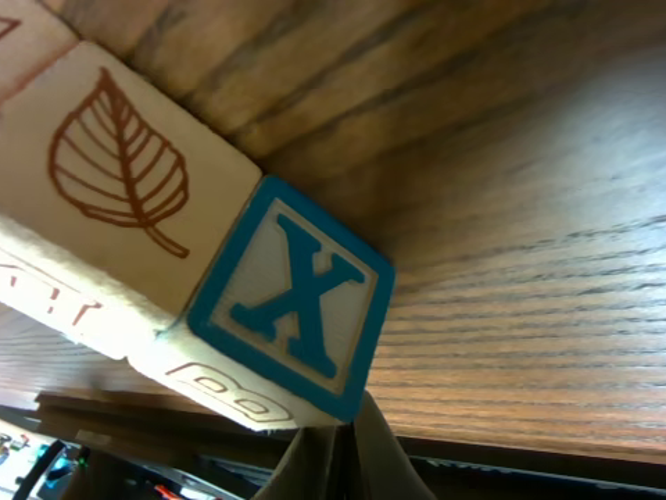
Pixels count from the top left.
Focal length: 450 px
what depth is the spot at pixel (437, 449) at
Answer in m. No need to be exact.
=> 0.15 meters
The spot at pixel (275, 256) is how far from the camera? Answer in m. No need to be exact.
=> 0.07 meters
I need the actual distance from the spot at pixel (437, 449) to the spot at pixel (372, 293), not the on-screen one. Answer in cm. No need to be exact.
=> 10 centimeters
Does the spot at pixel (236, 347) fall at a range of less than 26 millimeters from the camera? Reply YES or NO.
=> NO
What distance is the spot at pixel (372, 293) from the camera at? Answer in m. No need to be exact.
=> 0.08 meters
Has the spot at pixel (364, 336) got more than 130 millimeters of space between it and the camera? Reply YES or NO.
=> NO
